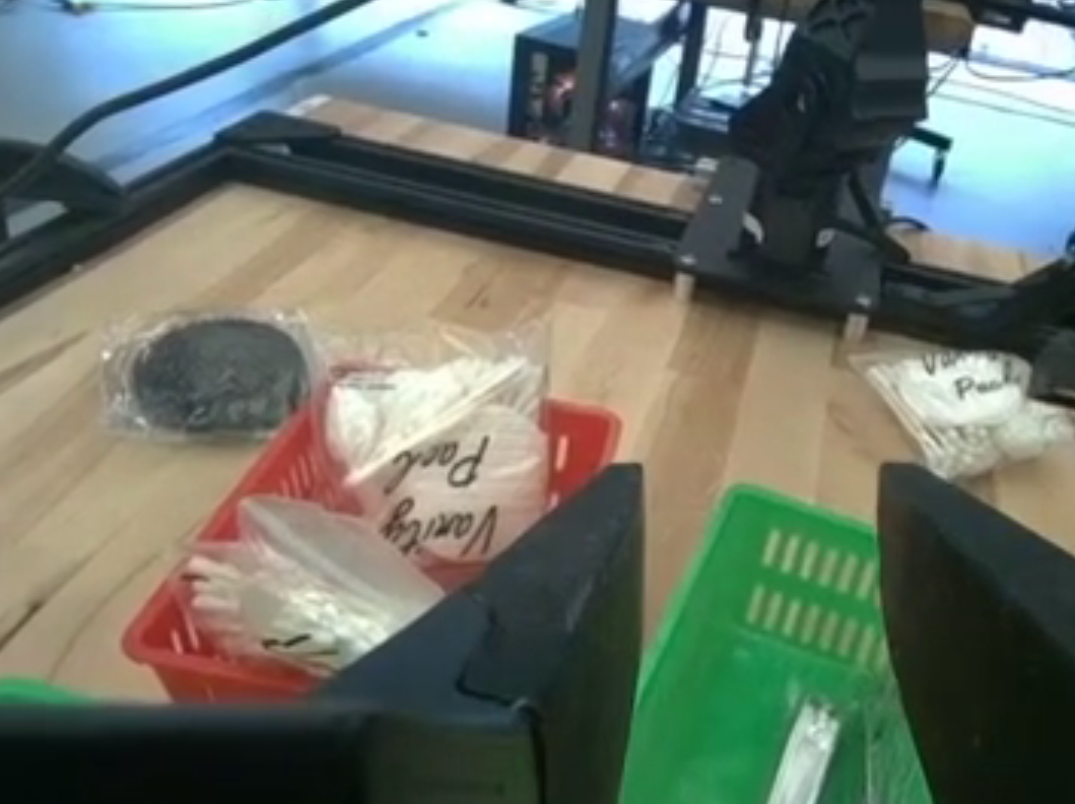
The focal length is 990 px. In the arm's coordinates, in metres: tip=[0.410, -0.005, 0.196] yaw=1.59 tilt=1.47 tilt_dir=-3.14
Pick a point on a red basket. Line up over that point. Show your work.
Red basket: pixel (236, 674)
Where the gripper would land: below the image
Offset right in the image ≈ -0.105 m
Offset up in the image ≈ 0.097 m
Image right, in the arm's axes = (cos(yaw), sin(yaw)) = (cos(1.59), sin(1.59)) = (-0.019, 1.000)
Image up, in the arm's axes = (-sin(yaw), cos(yaw)) = (-1.000, -0.019)
Move = offset right × image right + offset up × image up = -0.105 × (-0.019, 1.000) + 0.097 × (-1.000, -0.019) = (-0.095, -0.107) m
Target = tip + move = (0.410, -0.005) + (-0.095, -0.107) = (0.315, -0.112) m
Distance to move = √((-0.095)² + (-0.107)²) = 0.143 m
Lined up to begin with (within 0.02 m)? 0.143 ≥ 0.02, so no
